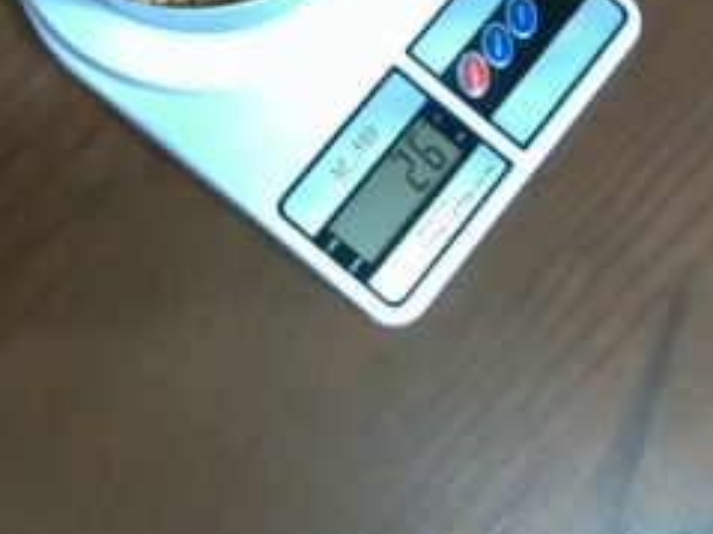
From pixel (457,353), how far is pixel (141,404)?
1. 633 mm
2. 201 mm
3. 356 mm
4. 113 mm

4

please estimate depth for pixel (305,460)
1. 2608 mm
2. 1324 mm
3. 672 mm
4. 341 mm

4

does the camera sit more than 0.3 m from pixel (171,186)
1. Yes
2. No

1

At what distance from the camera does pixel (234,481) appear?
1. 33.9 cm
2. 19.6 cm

1

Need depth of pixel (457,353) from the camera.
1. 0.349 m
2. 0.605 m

1

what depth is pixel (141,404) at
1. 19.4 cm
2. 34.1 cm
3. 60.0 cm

2

